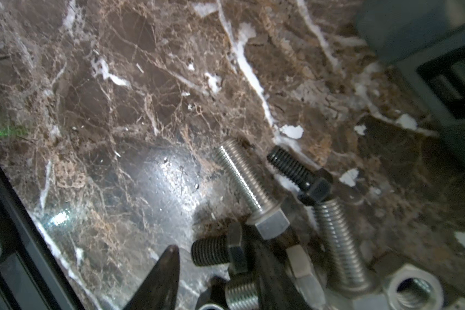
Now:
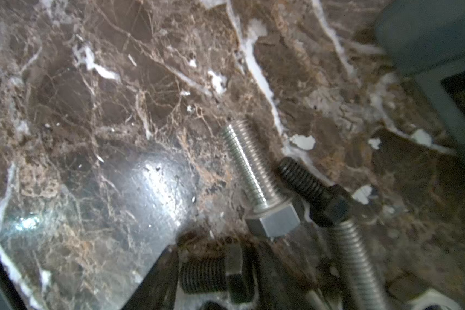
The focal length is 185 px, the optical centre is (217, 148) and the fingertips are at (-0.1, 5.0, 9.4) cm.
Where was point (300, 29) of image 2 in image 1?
[286, 28]
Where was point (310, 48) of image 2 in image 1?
[296, 45]
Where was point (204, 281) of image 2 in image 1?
[208, 256]
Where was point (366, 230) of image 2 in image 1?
[354, 210]
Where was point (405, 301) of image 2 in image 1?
[385, 275]
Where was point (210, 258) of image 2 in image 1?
[212, 236]
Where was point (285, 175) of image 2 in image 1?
[276, 162]
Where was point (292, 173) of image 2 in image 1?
[280, 160]
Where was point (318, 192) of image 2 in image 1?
[303, 176]
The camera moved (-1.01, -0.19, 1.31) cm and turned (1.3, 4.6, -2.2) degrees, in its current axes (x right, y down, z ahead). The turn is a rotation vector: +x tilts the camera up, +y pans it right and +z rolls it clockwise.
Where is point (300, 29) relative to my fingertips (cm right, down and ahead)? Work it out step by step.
In image 1: (286, 28)
Lens distortion: small
Without the rotation = (286, 28) rotated by (-1.3, -4.6, 2.2) degrees = (273, 39)
Parallax in x = 273 - 300 = -27 px
Pixels from centre = 273 - 217 = 56 px
Depth = (focal length * move right - pixels from centre * move ahead) / parallax = (185 * (-1.01) - 56 * 1.31) / (-27) = (-186.85 - 73.36) / (-27) = -260.21 / (-27) = 9.6 cm
Right of the camera ~ 4.3 cm
Down from the camera ~ -5.8 cm
From the fingertips = (right, down, depth) - fingertips = (4.3, -5.8, 9.6) - (-0.1, 5.0, 9.4) = (4.4, -10.8, 0.2) cm
Between the fingers? no
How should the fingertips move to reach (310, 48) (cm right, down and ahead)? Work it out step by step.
In image 1: (296, 45)
Lens distortion: small
Without the rotation = (296, 45) rotated by (-1.3, -4.6, 2.2) degrees = (282, 56)
Parallax in x = 282 - 310 = -28 px
Pixels from centre = 282 - 217 = 65 px
Depth = (focal length * move right - pixels from centre * move ahead) / parallax = (185 * (-1.01) - 65 * 1.31) / (-28) = (-186.85 - 85.15) / (-28) = -272 / (-28) = 9.7 cm
Right of the camera ~ 4.9 cm
Down from the camera ~ -4.9 cm
From the fingertips = (right, down, depth) - fingertips = (4.9, -4.9, 9.7) - (-0.1, 5.0, 9.4) = (5.0, -9.9, 0.3) cm
Between the fingers? no
